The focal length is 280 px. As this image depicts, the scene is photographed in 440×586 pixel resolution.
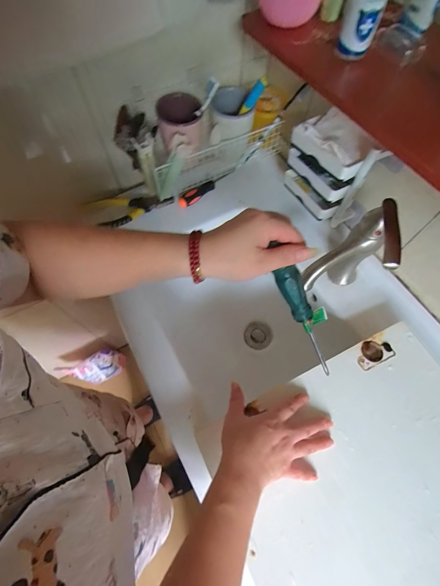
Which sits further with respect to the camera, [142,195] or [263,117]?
[142,195]

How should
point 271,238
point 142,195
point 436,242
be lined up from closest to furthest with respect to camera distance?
point 271,238
point 436,242
point 142,195

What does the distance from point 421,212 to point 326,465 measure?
38.7 centimetres

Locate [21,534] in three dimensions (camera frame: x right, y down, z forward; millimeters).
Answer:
(-128, 155, 180)

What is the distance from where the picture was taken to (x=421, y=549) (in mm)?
336

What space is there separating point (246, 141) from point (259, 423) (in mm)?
469

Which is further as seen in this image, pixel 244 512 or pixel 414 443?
pixel 414 443

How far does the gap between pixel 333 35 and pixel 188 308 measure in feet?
1.534

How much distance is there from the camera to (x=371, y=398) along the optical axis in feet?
1.362

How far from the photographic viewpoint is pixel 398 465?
37.2cm

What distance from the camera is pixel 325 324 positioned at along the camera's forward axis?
1.673ft

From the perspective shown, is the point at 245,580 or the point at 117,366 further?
the point at 117,366

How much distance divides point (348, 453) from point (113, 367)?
3.296ft

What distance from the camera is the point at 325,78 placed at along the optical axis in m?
0.382

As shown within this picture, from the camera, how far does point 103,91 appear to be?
42.2 cm

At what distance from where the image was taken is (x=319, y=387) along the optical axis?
42.4 centimetres

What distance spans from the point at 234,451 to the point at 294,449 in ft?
0.269

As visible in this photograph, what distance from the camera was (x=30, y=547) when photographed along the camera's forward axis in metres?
0.178

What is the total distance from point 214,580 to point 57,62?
1.853ft

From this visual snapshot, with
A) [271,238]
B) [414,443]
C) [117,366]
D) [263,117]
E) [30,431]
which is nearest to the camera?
[30,431]

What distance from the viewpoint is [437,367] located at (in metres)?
0.434

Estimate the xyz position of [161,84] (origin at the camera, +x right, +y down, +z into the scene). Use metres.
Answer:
(-0.097, -0.346, 0.464)

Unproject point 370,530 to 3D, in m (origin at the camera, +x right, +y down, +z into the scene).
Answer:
(0.185, 0.293, 0.344)
